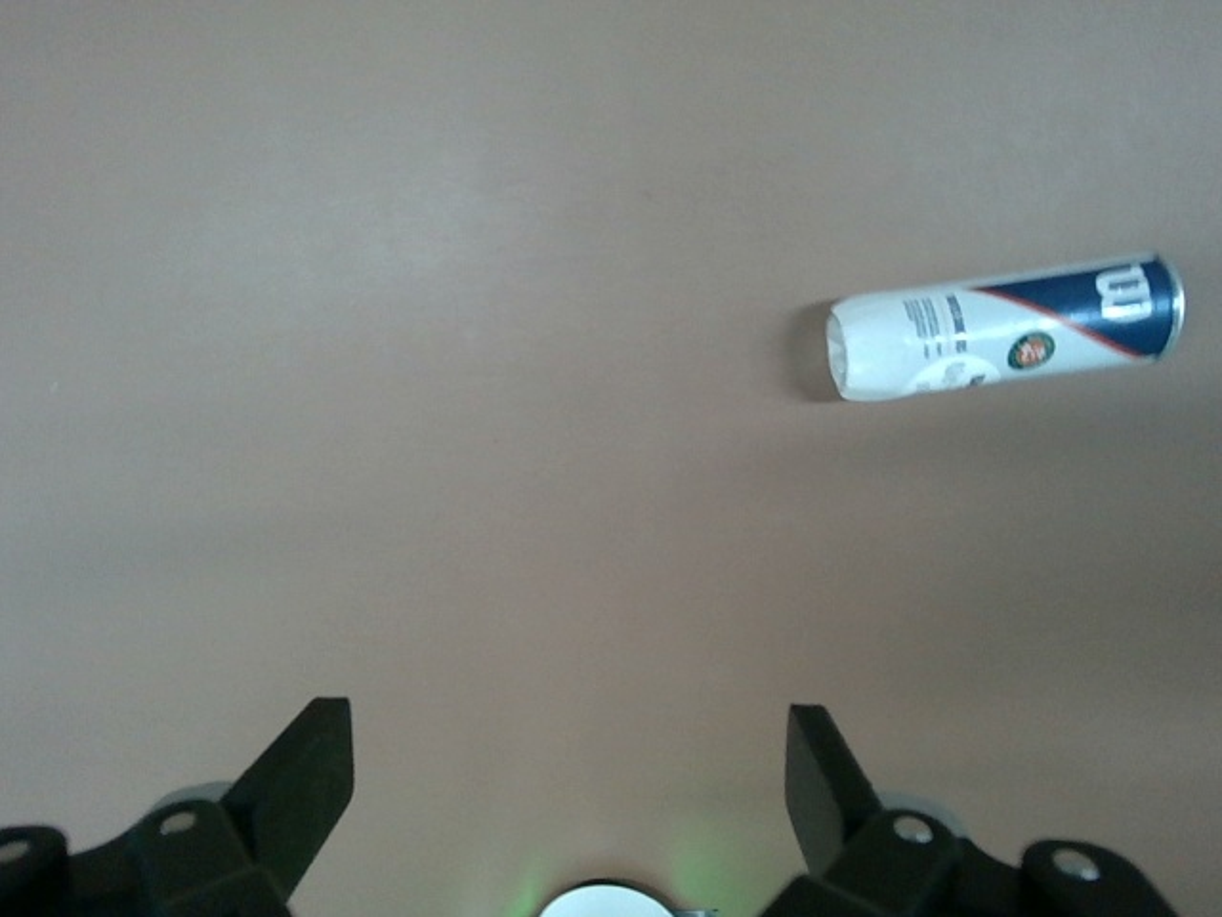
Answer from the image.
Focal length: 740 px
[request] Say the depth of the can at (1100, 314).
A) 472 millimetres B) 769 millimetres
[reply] A
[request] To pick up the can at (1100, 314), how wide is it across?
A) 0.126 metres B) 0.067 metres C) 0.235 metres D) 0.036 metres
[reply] B
